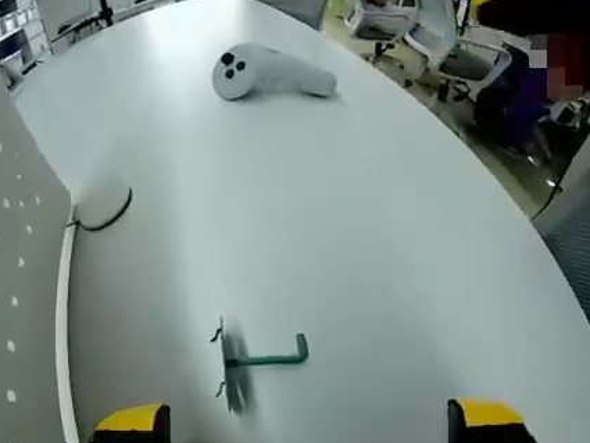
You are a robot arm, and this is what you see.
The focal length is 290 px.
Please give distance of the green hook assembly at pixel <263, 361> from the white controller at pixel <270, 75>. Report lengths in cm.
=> roughly 26.3 cm
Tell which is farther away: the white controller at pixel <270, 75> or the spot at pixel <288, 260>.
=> I think the white controller at pixel <270, 75>.
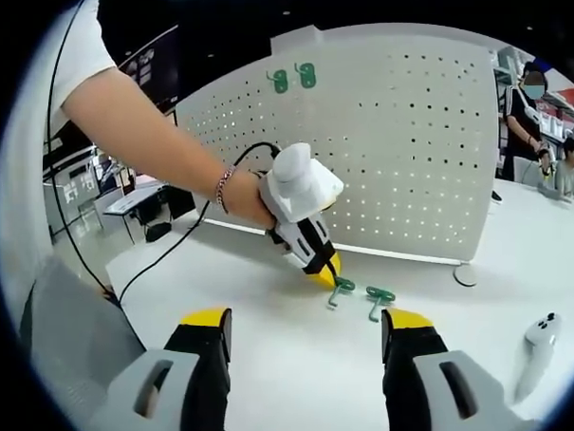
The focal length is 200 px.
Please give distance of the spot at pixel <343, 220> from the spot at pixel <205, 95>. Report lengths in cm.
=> roughly 42.2 cm
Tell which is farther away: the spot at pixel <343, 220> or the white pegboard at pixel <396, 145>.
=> I think the spot at pixel <343, 220>.
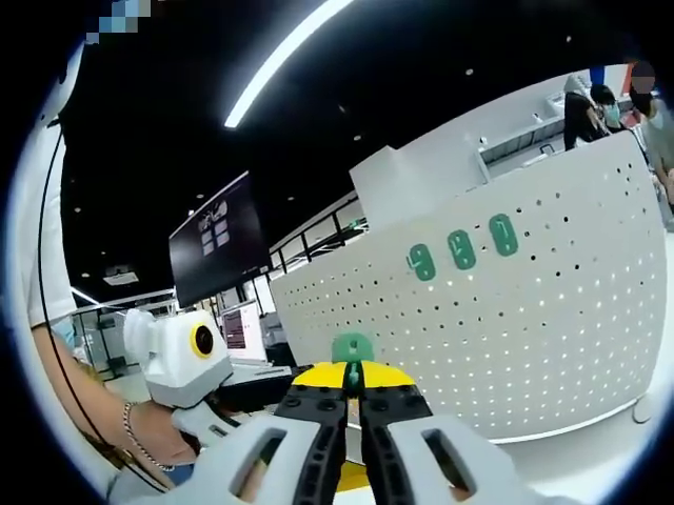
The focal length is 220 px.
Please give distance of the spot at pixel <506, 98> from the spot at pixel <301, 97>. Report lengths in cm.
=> roughly 246.0 cm
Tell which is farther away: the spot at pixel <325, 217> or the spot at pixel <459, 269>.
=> I think the spot at pixel <325, 217>.
